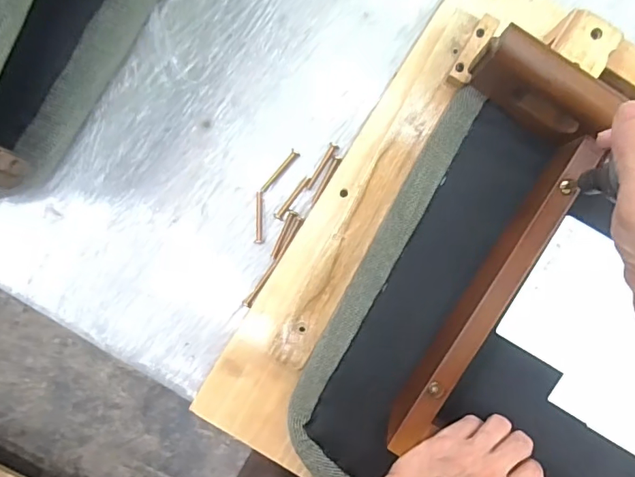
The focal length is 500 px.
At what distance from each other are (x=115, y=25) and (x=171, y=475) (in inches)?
43.89

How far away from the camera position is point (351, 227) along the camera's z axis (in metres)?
0.449

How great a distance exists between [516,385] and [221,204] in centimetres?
32.5

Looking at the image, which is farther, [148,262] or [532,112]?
[148,262]

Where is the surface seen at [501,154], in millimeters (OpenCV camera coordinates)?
(161, -74, 428)

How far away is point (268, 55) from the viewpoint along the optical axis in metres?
0.495

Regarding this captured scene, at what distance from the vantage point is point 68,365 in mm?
1283

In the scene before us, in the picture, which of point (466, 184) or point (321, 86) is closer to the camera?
point (466, 184)

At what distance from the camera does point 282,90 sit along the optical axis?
496 millimetres

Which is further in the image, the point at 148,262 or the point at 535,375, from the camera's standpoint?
the point at 148,262

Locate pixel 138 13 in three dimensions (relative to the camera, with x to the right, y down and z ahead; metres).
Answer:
(-0.169, -0.212, 0.484)

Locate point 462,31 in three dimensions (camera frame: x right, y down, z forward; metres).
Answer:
(0.129, -0.183, 0.436)

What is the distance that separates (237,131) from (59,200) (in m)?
0.189

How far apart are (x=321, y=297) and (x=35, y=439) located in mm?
1170

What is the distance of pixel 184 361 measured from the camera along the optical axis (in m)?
0.508

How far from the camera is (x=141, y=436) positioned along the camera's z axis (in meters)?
1.266

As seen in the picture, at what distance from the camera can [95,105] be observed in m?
0.501

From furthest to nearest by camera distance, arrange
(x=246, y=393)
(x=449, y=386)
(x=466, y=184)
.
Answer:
(x=246, y=393)
(x=466, y=184)
(x=449, y=386)

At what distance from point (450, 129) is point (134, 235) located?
32.4cm

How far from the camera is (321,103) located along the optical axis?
495 millimetres

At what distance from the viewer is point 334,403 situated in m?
0.438

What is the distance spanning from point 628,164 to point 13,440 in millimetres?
1463

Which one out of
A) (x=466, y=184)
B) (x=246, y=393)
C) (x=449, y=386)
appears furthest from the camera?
(x=246, y=393)
